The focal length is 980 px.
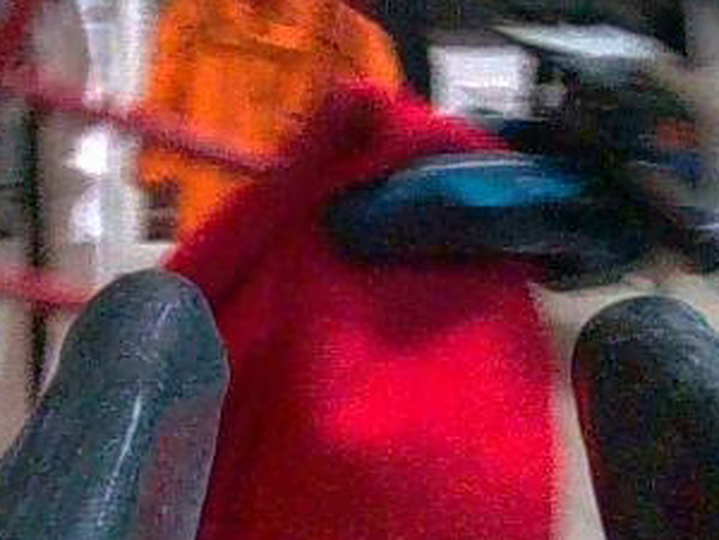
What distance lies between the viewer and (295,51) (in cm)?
127.7

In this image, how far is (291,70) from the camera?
1.295m

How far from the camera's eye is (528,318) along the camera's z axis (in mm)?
255

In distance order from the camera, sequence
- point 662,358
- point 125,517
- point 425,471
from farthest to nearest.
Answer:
point 425,471
point 662,358
point 125,517

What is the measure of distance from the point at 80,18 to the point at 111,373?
0.945 m

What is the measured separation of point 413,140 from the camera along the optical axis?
0.240 meters

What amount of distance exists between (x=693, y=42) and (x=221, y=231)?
0.130 meters

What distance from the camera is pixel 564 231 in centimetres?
25.2

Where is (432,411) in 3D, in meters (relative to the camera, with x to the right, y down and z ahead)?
(0.018, 0.035, 0.241)

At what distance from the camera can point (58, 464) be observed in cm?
6.8

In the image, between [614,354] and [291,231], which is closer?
[614,354]

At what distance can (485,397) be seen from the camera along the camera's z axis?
0.802 feet

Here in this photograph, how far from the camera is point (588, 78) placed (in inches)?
10.21

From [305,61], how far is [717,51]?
107.3cm

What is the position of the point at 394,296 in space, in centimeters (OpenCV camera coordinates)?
(0.9, 0.7, 25.2)

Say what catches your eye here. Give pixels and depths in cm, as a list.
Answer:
- red cloth [372,390]: 24.3 cm

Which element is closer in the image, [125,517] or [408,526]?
[125,517]

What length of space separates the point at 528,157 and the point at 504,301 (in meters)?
0.039
